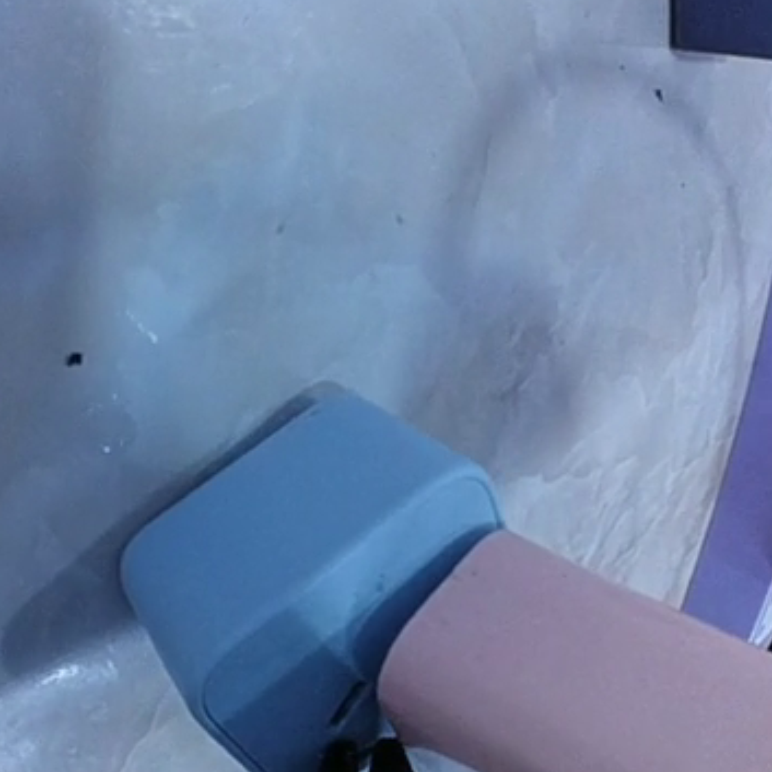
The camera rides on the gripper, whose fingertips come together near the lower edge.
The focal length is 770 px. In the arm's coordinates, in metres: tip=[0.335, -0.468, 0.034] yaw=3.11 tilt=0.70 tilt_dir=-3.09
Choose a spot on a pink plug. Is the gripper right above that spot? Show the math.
Pink plug: at (600, 714)
Where the gripper would land: (235, 656)
Gap right in the picture ≈ 0.007 m
Gap up in the picture ≈ 0.027 m (measured in the arm's xy plane; from this camera angle, the point appears below the landing spot)
Picture right, in the arm's axes = (cos(yaw), sin(yaw)) = (cos(3.11), sin(3.11)) = (-1.000, 0.032)
Picture up, in the arm's axes = (-sin(yaw), cos(yaw)) = (-0.032, -1.000)
Move = gap right × picture right + gap up × picture up = 0.007 × (-1.000, 0.032) + 0.027 × (-0.032, -1.000) = (-0.008, -0.027) m
New position = tip + move = (0.335, -0.468) + (-0.008, -0.027) = (0.327, -0.495) m
Distance to move = √((-0.008)² + (-0.027)²) = 0.028 m
Lined up (within 0.02 m)? 0.028 ≥ 0.02, so no
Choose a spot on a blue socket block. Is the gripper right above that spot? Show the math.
Blue socket block: at (283, 571)
Where the gripper would land: (235, 656)
Gap right in the picture ≈ -0.006 m (measured in the arm's xy plane; from this camera angle, the point appears right of the landing spot)
Gap up in the picture ≈ 0.034 m
Picture right, in the arm's axes = (cos(yaw), sin(yaw)) = (cos(3.11), sin(3.11)) = (-1.000, 0.032)
Picture up, in the arm's axes = (-sin(yaw), cos(yaw)) = (-0.032, -1.000)
Move = gap right × picture right + gap up × picture up = -0.006 × (-1.000, 0.032) + 0.034 × (-0.032, -1.000) = (0.005, -0.034) m
New position = tip + move = (0.335, -0.468) + (0.005, -0.034) = (0.340, -0.502) m
Distance to move = √(0.005² + (-0.034)²) = 0.034 m
Lined up (within 0.02 m)? 0.034 ≥ 0.02, so no
